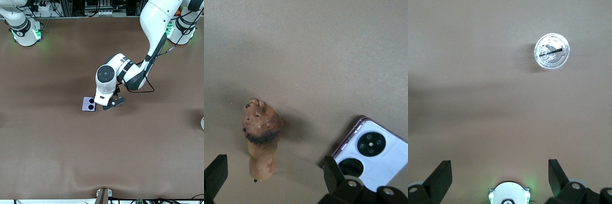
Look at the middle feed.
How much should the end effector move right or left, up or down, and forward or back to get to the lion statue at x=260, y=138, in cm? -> 1.0 left, then 3.8 up, then 3.2 back
